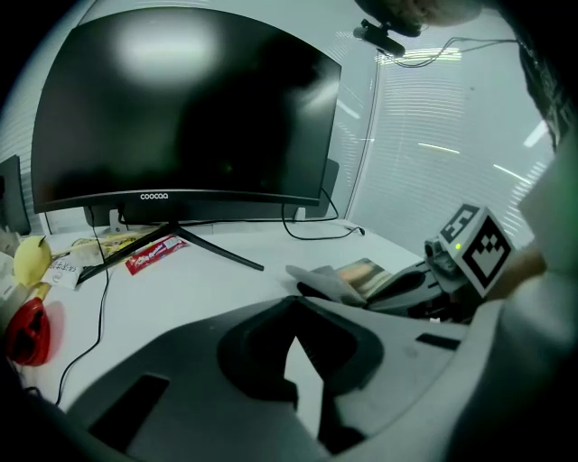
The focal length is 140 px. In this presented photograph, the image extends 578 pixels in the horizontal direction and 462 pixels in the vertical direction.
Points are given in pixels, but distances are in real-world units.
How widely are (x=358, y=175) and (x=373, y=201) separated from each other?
158mm

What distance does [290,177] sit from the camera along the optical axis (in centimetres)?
24.7

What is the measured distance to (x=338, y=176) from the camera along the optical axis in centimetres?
58.7

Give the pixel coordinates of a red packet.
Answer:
(154, 254)

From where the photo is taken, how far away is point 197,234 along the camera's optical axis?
0.29 m

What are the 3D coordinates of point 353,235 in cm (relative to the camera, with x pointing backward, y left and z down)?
(-51.0, -24.8, 1.7)

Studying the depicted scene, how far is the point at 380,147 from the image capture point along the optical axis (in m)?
0.55

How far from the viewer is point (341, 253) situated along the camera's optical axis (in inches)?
13.87

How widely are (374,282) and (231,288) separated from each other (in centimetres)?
26.9

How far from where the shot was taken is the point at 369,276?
0.876ft

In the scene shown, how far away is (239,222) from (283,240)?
151 mm

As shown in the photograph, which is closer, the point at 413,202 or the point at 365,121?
the point at 413,202

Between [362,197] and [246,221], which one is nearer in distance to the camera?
[246,221]

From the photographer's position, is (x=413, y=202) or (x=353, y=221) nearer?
(x=413, y=202)

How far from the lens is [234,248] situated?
276 mm

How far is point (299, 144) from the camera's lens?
23.1 centimetres

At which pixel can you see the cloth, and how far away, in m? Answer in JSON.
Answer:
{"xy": [324, 280], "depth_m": 0.199}

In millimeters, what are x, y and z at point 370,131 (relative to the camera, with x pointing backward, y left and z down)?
(-555, -415, -518)

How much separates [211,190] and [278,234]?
0.750 feet

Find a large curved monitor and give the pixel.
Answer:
(180, 108)
